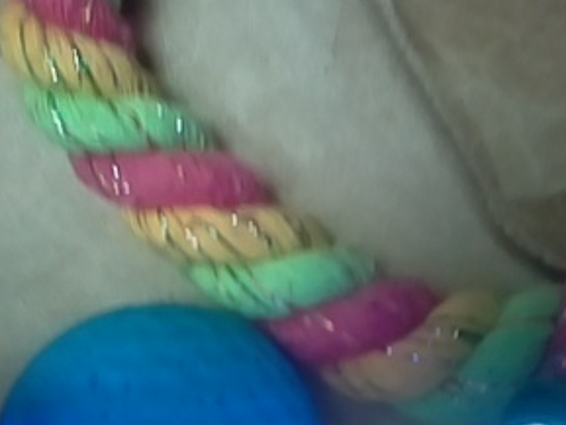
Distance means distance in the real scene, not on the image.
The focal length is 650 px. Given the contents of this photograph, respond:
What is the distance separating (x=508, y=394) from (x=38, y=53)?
7.3 centimetres

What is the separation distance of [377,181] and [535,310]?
2.8 cm

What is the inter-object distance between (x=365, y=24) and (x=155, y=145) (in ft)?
0.12

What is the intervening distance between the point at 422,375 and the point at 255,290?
0.93 inches

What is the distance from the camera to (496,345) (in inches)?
3.24

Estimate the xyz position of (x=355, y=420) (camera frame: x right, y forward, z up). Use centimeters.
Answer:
(1.1, 9.6, -3.1)

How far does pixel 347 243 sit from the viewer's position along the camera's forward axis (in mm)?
97

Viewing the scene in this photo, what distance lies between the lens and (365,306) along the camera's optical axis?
0.275ft

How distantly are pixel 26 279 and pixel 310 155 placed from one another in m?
0.05

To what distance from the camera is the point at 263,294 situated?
8.3cm

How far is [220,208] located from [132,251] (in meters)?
0.02

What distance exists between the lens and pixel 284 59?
0.321ft

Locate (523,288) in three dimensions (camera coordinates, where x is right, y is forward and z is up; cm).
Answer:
(3.5, 9.6, -1.1)

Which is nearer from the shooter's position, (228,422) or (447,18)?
(228,422)

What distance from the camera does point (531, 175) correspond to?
0.294 ft

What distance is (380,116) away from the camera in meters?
0.10

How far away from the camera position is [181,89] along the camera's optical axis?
0.321 ft

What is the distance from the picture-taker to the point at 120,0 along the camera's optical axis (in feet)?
0.29

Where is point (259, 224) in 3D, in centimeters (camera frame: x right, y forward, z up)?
(-0.3, 8.4, -0.2)
